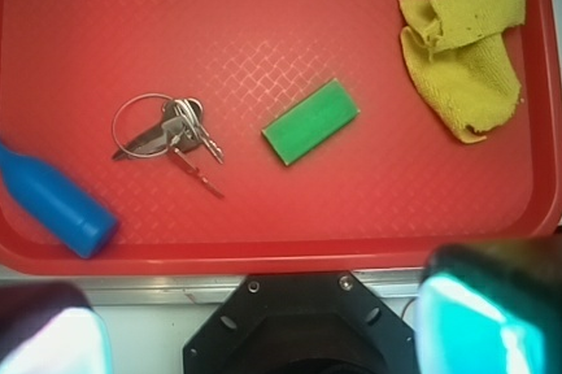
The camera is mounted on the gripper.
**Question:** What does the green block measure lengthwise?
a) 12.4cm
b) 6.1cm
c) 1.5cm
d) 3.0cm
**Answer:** b

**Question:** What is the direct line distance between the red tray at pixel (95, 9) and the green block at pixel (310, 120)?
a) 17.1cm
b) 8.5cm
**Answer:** a

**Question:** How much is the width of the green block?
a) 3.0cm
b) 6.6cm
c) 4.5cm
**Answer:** a

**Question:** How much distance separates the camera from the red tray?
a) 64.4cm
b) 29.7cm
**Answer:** b

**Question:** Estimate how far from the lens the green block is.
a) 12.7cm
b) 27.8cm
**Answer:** b

